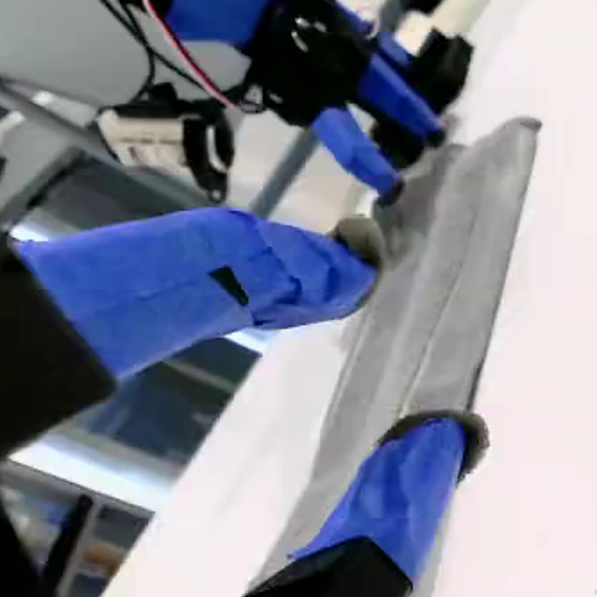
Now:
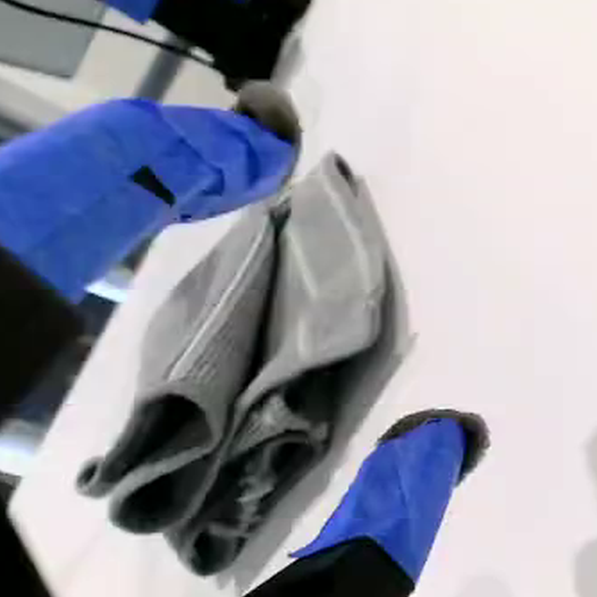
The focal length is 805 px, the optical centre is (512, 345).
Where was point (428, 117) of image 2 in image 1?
[583, 196]
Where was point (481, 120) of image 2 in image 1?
out of view
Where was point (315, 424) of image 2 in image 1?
hidden
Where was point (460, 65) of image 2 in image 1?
out of view
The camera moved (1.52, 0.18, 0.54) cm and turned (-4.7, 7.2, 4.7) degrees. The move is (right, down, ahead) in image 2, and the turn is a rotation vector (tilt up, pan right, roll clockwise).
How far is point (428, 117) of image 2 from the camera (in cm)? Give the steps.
Match in image 1: (583, 196)
Lens distortion: small
Without the rotation = (583, 196) rotated by (4.7, -7.2, -4.7) degrees = (467, 126)
Parallax in x = 467 - 428 = 39 px
Pixels from centre = 467 - 512 = -45 px
Depth = (focal length * move right - pixels from centre * move ahead) / parallax = (805 * 1.52 - (-45) * 0.54) / 39 = (1223.6 - (-24.3)) / 39 = 1247.9 / 39 = 32.0 cm
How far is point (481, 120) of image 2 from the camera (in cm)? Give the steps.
Match in image 1: out of view, so can't triangulate
Depth: about 28.6 cm
